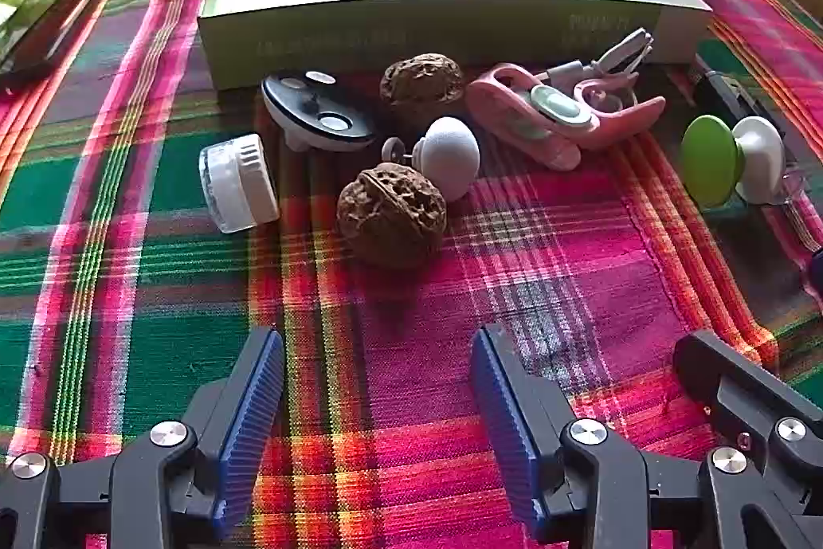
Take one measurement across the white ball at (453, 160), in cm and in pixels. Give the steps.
Physical size ~ 2.1 cm
Edge pixels: (426, 132), (474, 181)
Size in pixels = sqrt((474 - 426)**2 + (181 - 132)**2) = 69 px
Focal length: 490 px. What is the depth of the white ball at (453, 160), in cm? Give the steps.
Distance = focal length * physical size / size in pixels = 490 * 2.1 / 69 = 14.9 cm
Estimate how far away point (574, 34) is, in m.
0.19
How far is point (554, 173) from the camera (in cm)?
16.6
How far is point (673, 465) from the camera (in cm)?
6.7
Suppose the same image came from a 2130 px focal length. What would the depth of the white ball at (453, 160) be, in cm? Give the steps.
Distance = focal length * physical size / size in pixels = 2130 * 2.1 / 69 = 64.8 cm
